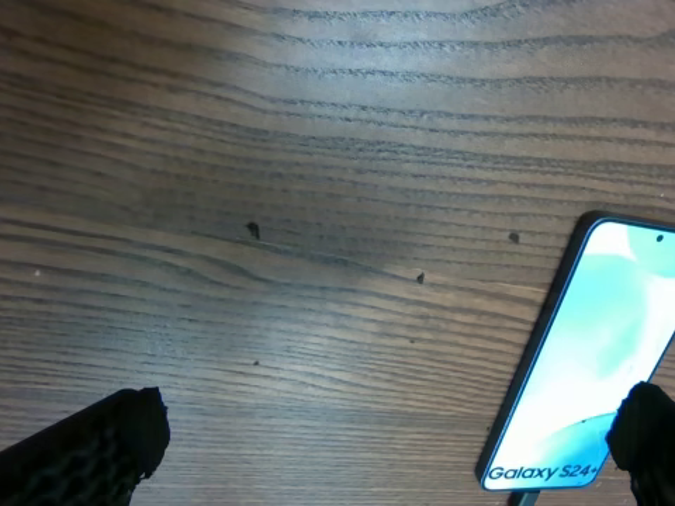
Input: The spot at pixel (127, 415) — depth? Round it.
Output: 8 cm.
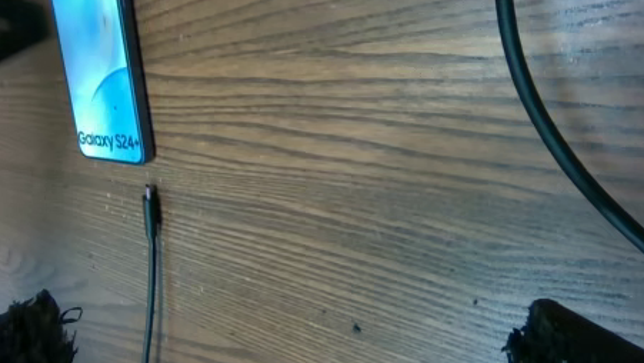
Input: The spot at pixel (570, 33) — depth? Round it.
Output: 14 cm.
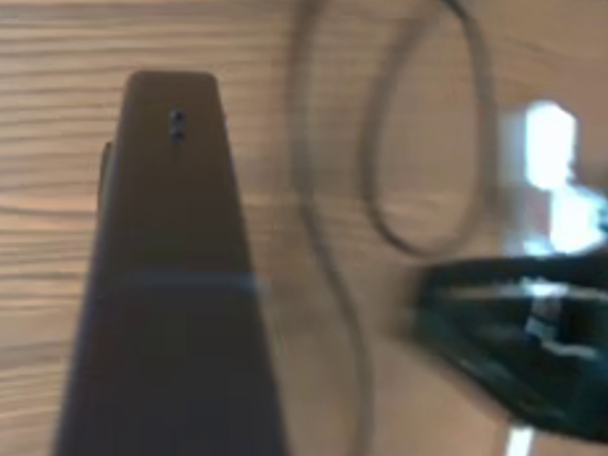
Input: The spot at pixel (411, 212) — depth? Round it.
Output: 63 cm.
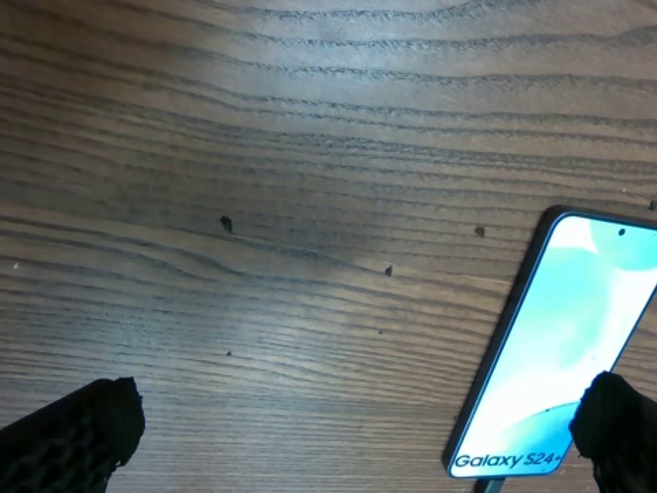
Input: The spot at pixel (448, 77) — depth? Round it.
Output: 16 cm.
